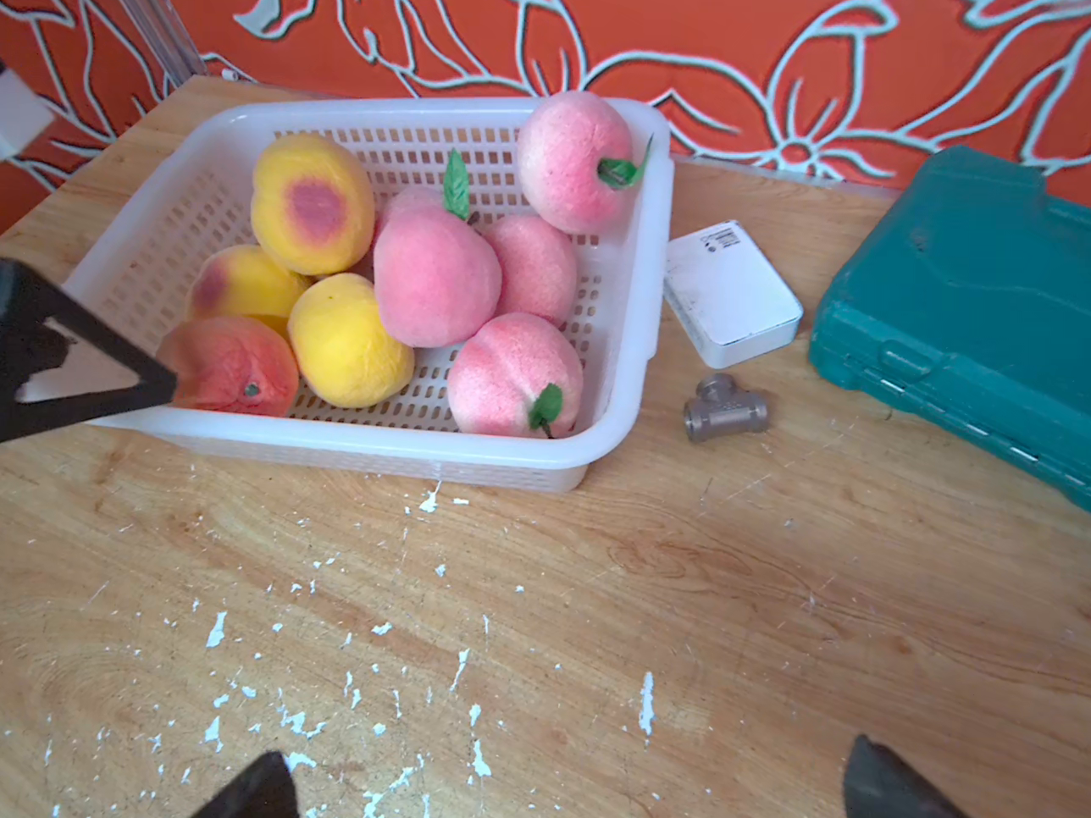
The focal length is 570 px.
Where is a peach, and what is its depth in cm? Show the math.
Position in the image: (518, 355)
Endpoints: (448, 374), (582, 374)
Apparent size = 582 - 448 = 134 px
Real size ~ 7.7 cm
Depth = focal length * real size / apparent size = 570 * 7.7 / 134 = 32.8 cm
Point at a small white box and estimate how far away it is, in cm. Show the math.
Position in the image: (739, 312)
Endpoints: (681, 321), (772, 266)
Apparent size = sqrt((772 - 681)**2 + (321 - 266)**2) = 106 px
Real size ~ 7.6 cm
Depth = focal length * real size / apparent size = 570 * 7.6 / 106 = 40.9 cm
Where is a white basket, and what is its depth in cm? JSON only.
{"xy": [185, 214], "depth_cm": 40.9}
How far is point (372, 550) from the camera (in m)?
0.353
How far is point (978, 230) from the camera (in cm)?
35.7
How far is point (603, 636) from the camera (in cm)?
31.3
